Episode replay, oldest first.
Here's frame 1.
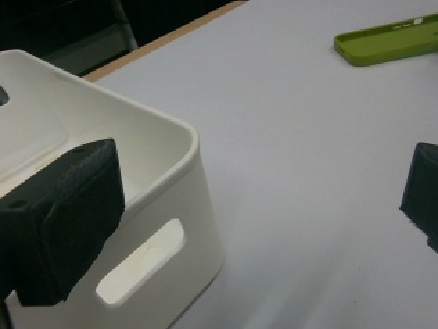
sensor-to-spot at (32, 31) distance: 169.1 cm.
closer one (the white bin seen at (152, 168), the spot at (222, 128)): The white bin seen at (152, 168).
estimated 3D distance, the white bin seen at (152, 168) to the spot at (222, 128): 11.9 cm.
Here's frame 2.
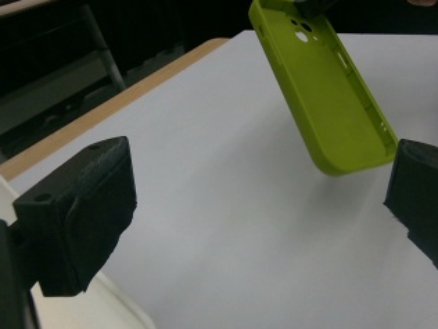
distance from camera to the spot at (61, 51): 192.5 cm.
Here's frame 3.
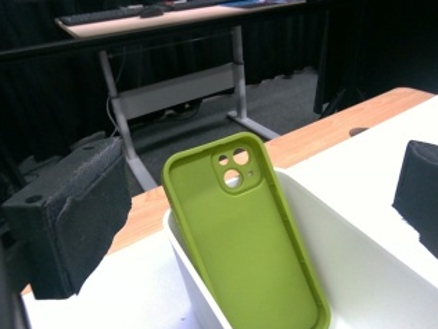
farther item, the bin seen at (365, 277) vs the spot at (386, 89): The spot at (386, 89).
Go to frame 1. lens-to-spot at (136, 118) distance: 17.1 cm.
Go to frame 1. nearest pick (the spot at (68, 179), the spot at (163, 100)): The spot at (68, 179).
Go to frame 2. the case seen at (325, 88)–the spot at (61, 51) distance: 209.3 cm.
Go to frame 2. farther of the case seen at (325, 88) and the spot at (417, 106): The spot at (417, 106).
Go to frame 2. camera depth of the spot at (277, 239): 23.8 cm.
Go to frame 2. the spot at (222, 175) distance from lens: 31.1 cm.
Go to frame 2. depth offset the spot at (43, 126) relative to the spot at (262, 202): 173.3 cm.
